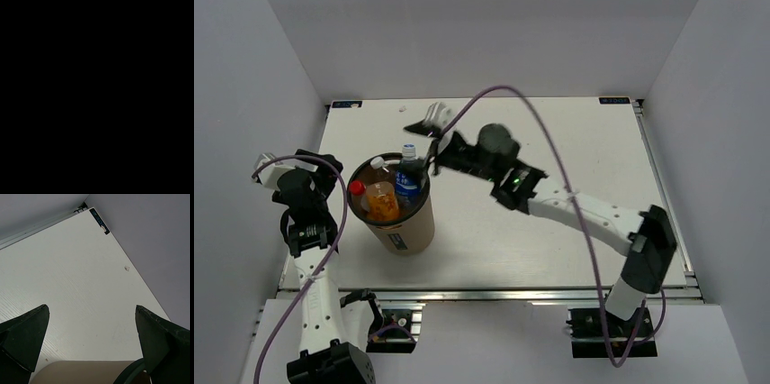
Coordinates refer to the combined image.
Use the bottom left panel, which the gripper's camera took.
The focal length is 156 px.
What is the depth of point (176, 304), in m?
0.668
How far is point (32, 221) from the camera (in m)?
0.439
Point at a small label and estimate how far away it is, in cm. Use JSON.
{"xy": [100, 221], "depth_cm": 59.9}
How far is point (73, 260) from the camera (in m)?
0.471
